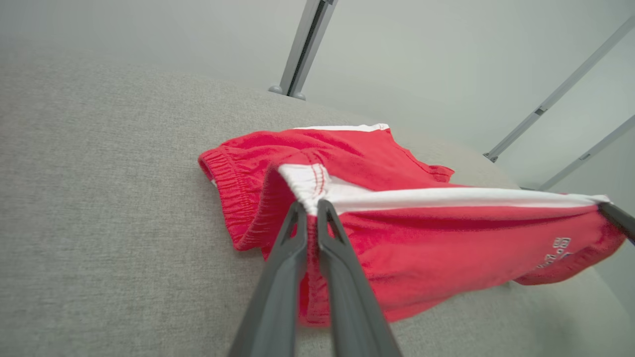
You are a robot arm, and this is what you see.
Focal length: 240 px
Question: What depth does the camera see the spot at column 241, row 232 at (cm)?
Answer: 16.5 cm

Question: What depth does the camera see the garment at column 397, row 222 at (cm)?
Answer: 14.4 cm

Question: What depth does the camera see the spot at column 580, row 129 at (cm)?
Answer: 113.5 cm

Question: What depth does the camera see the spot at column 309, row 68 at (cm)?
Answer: 66.8 cm

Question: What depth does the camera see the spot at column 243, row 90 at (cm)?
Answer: 34.6 cm

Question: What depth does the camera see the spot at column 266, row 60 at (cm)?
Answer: 62.6 cm

